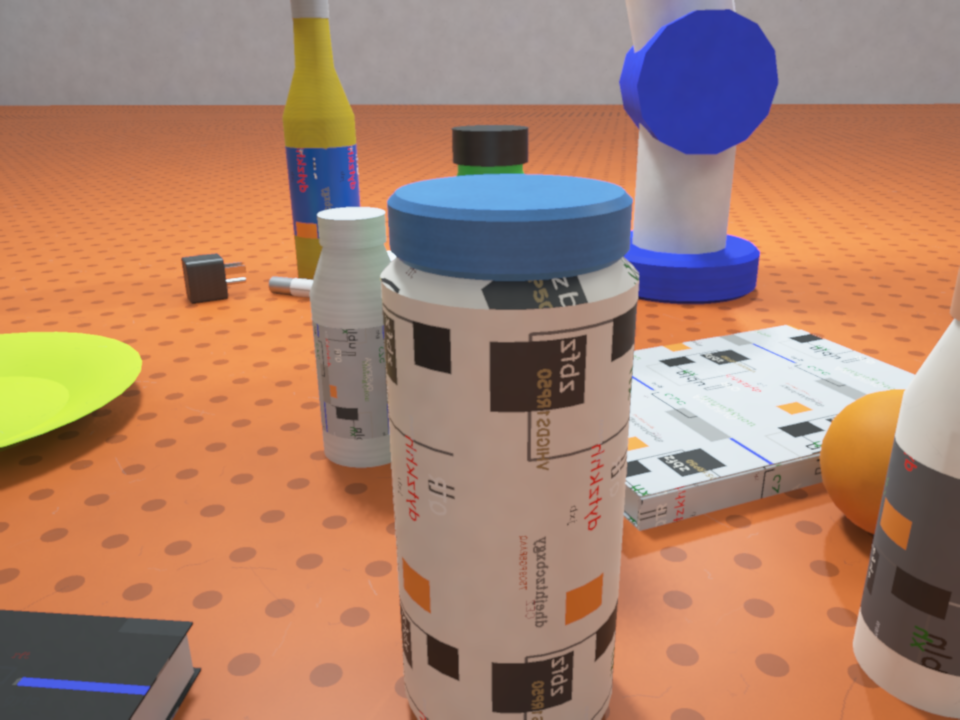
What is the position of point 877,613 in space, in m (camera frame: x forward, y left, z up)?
(0.234, -0.120, -0.077)

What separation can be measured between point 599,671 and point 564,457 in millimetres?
72

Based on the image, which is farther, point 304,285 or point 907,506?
point 304,285

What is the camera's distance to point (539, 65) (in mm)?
3378

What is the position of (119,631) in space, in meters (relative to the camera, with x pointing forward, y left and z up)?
(0.235, 0.110, -0.083)

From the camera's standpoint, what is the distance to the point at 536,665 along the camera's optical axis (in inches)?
7.71

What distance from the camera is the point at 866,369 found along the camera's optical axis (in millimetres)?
436

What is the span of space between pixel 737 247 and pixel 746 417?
0.971ft

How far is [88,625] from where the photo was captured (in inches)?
9.38

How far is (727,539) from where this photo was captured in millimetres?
310

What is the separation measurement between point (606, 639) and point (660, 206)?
46.1 centimetres

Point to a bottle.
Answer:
(317,134)

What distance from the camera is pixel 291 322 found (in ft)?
1.891

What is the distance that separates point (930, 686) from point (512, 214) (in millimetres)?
188

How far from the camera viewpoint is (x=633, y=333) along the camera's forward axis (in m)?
0.185

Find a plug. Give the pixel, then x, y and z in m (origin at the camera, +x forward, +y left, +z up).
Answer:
(209, 277), at (0.619, 0.217, 0.066)

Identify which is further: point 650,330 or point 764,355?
point 650,330

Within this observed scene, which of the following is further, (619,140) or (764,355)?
(619,140)

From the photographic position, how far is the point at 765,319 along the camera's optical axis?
0.571 metres
